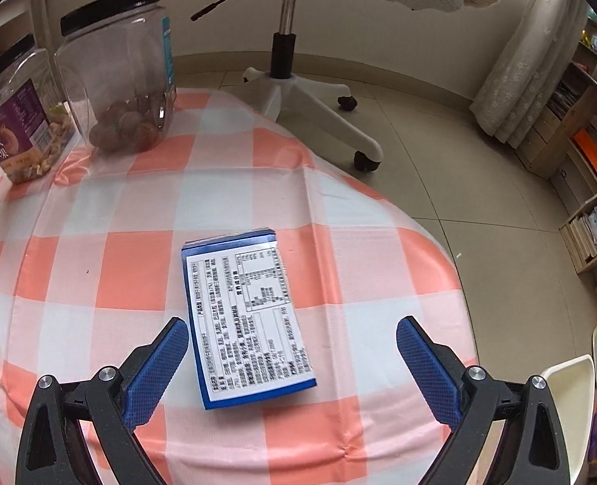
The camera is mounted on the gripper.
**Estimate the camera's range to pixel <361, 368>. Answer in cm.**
13.3 cm.

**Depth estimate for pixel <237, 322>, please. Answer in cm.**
12.3 cm.

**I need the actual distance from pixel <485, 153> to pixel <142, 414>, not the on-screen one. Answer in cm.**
124.3 cm.

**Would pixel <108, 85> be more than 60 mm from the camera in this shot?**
Yes.

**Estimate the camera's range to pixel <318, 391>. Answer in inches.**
4.9 in.

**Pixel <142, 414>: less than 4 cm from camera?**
No.

